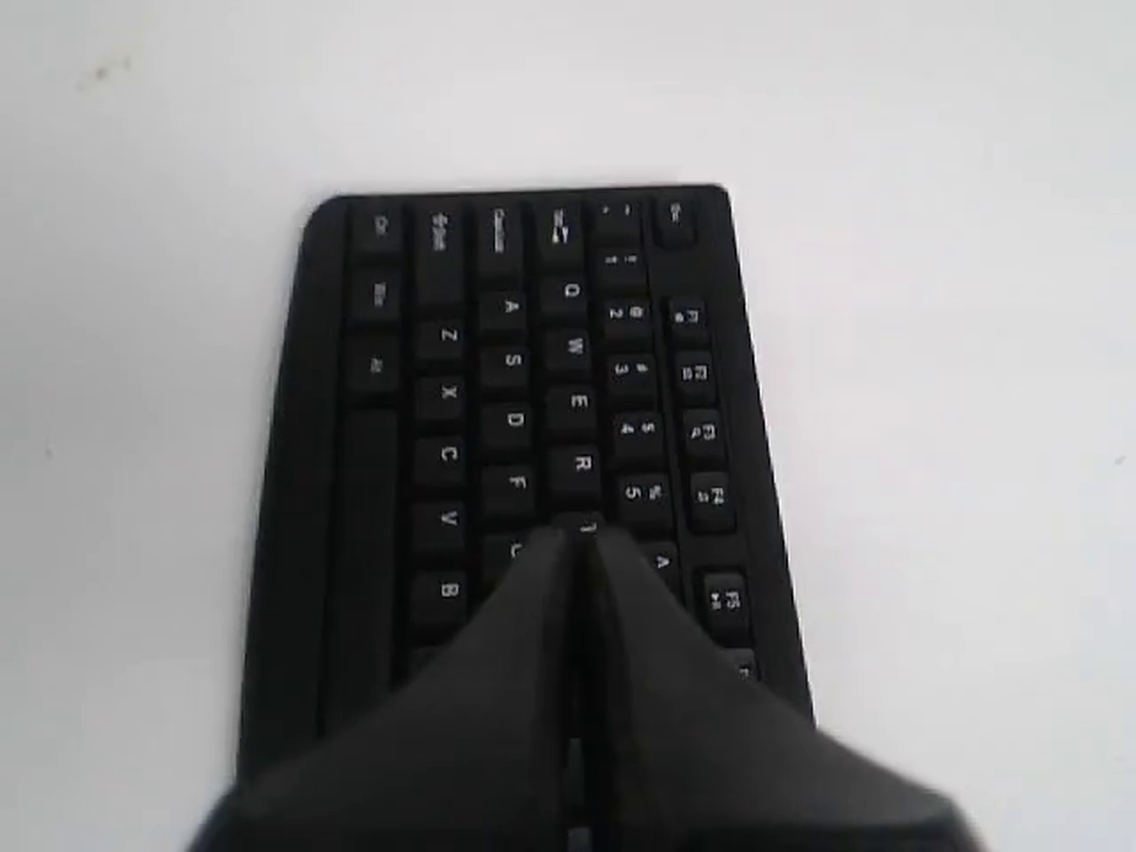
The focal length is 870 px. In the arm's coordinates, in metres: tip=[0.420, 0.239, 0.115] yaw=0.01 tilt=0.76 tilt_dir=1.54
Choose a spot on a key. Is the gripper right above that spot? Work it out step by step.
Key: at (712, 504)
Where the gripper would land: (543, 699)
Error right in the image ≈ 0.045 m
Error up in the image ≈ 0.050 m
Image right, in the arm's axes = (cos(yaw), sin(yaw)) = (cos(0.01), sin(0.01)) = (1.000, 0.010)
Image up, in the arm's axes = (-sin(yaw), cos(yaw)) = (-0.010, 1.000)
Move = error right * image right + error up * image up = 0.045 * (1.000, 0.010) + 0.050 * (-0.010, 1.000) = (0.044, 0.050) m
New position = tip + move = (0.420, 0.239) + (0.044, 0.050) = (0.464, 0.289) m
Length of the move = sqrt(0.044^2 + 0.050^2) = 0.067 m
Lined up (within 0.02 m)? 0.067 >= 0.02, so no
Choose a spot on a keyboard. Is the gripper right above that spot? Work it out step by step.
Keyboard: at (510, 362)
Where the gripper would land: (543, 699)
Error right in the image ≈ -0.012 m
Error up in the image ≈ 0.092 m
Image right, in the arm's axes = (cos(yaw), sin(yaw)) = (cos(0.01), sin(0.01)) = (1.000, 0.010)
Image up, in the arm's axes = (-sin(yaw), cos(yaw)) = (-0.010, 1.000)
Move = error right * image right + error up * image up = -0.012 * (1.000, 0.010) + 0.092 * (-0.010, 1.000) = (-0.013, 0.092) m
New position = tip + move = (0.420, 0.239) + (-0.013, 0.092) = (0.407, 0.331) m
Length of the move = sqrt((-0.013)^2 + 0.092^2) = 0.093 m
Lined up (within 0.02 m)? 0.093 >= 0.02, so no
